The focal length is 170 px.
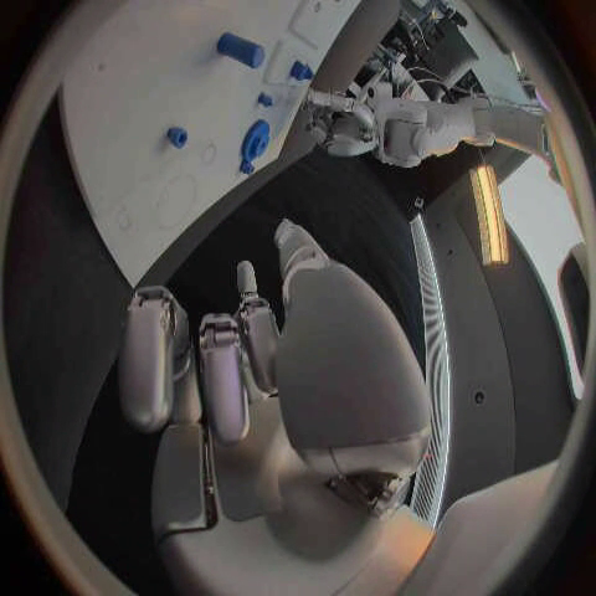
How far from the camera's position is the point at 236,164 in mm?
242

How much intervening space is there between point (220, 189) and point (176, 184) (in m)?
0.108

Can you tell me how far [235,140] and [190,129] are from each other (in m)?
0.095

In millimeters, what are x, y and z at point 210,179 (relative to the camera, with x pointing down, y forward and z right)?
(-138, 205, -120)

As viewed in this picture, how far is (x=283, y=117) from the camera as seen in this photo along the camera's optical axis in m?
0.260

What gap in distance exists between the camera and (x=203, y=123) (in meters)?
0.124

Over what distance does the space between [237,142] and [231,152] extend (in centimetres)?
1.5

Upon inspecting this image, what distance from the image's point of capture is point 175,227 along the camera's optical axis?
7.63 inches

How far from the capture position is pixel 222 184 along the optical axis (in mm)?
244

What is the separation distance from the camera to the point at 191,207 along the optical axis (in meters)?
0.205

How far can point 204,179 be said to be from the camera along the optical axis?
0.192m

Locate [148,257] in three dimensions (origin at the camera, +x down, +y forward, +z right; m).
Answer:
(-0.041, 0.167, -0.186)

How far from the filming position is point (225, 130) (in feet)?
0.534

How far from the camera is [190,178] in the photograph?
16.5 centimetres

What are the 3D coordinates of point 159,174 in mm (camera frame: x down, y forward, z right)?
(-96, 115, -129)
